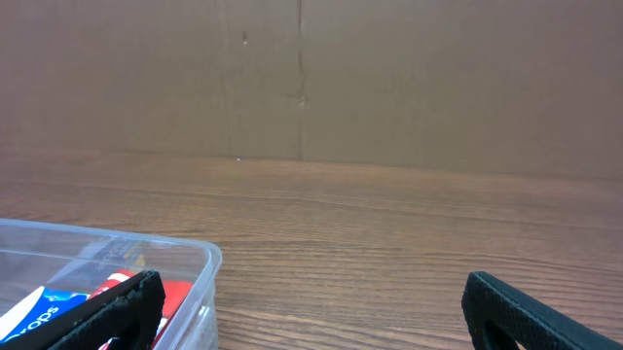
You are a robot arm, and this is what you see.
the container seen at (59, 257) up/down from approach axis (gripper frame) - down: 0.12 meters
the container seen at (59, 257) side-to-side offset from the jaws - left: 0.23 meters
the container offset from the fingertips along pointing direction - 0.15 meters
